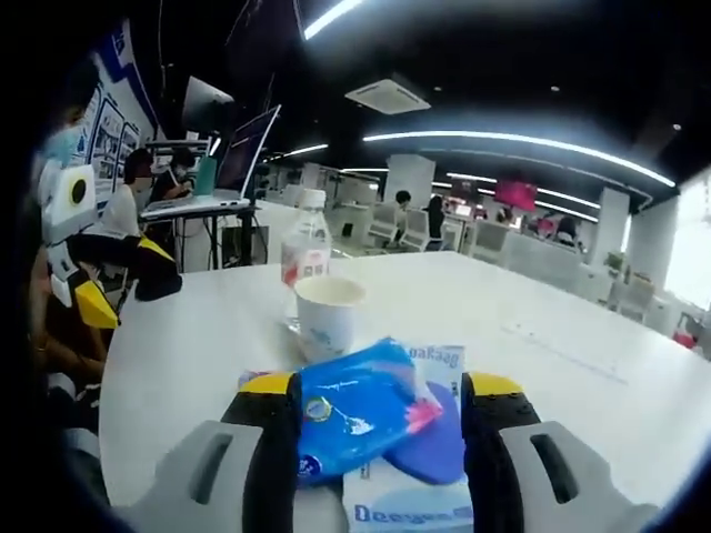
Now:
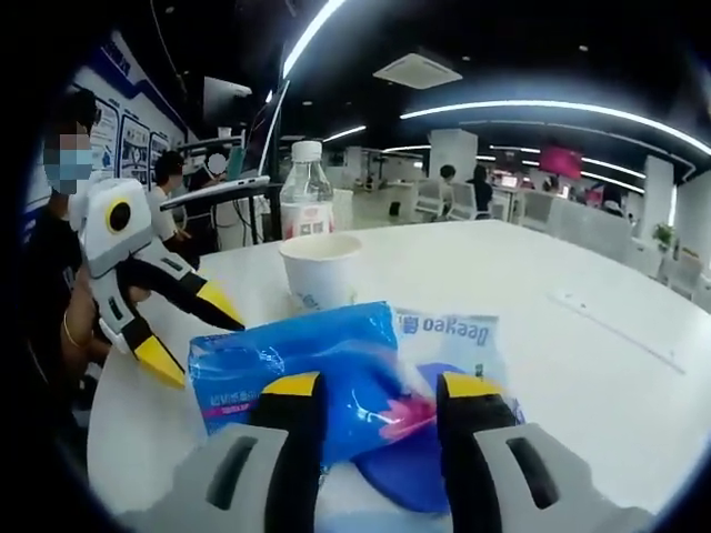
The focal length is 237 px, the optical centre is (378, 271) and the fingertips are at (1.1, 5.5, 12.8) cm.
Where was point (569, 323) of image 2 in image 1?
[519, 349]
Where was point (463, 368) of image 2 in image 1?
[443, 384]
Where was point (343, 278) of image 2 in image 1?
[353, 320]
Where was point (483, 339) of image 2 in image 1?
[455, 363]
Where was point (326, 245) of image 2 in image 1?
[335, 290]
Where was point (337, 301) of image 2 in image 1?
[348, 338]
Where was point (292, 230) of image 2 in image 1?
[297, 270]
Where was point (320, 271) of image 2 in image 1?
[335, 314]
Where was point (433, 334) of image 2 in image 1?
[417, 360]
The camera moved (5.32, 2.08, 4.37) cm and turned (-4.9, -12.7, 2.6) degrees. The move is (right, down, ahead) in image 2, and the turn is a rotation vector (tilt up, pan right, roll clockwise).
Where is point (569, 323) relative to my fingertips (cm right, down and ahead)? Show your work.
Match in image 1: (519, 349)
Lens distortion: too large to triangulate
Depth ≈ 22.8 cm
Right of the camera ≈ 24.8 cm
Down from the camera ≈ 6.8 cm
From the fingertips = (right, down, depth) - fingertips = (24.8, 6.8, 22.8) - (1.1, 5.5, 12.8) = (23.7, 1.3, 10.0) cm
Between the fingers? no
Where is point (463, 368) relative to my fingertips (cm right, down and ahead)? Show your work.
Match in image 1: (443, 384)
Lens distortion: large, but it mostly cancels out here
With the camera's turn undone = (443, 384) rotated by (4.9, 12.7, -2.6) degrees = (506, 365)
Shift in x = 506 - 463 = 43 px
Pixels from centre = 506 - 378 = 128 px
Depth = (focal length · move right - pixels from centre · move ahead) / shift = (237 · 5.32 - 128 · 4.37) / 43 = (1260.84 - 559.36) / 43 = 701.48 / 43 = 16.3 cm
Right of the camera ≈ 6.6 cm
Down from the camera ≈ 7.4 cm
From the fingertips = (right, down, depth) - fingertips = (6.6, 7.4, 16.3) - (1.1, 5.5, 12.8) = (5.5, 1.9, 3.5) cm
Between the fingers? no
